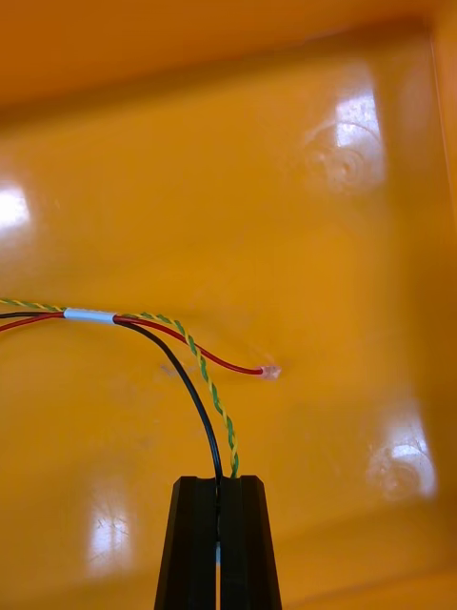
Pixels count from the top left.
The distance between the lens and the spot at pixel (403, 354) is 18.1 centimeters.
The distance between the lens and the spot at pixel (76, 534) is 18.4 centimeters.
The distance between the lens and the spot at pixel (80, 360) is 17.1 centimeters.
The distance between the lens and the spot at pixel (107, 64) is 14.5 centimeters.
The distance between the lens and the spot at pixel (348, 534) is 19.3 centimeters.
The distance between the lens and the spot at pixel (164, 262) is 16.7 centimeters.
